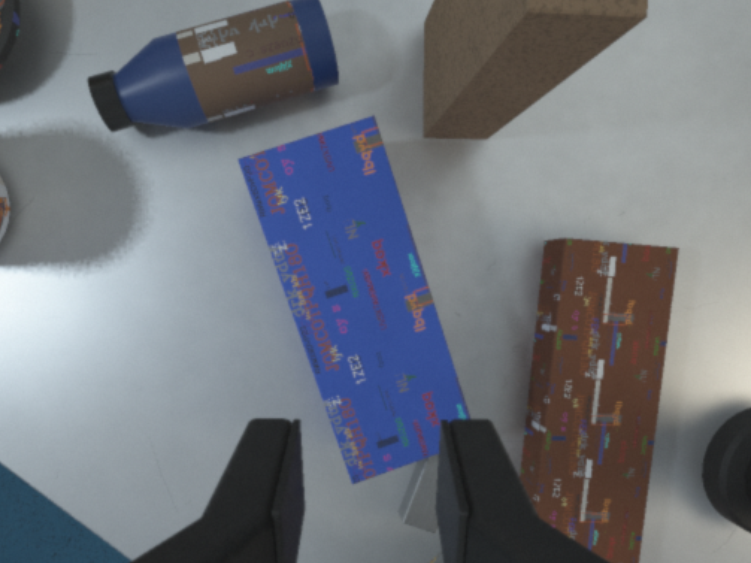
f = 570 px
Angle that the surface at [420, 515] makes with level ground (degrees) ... 0
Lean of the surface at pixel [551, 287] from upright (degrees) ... 1
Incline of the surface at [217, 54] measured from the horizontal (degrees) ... 1
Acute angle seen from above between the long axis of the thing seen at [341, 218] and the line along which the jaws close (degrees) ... 71
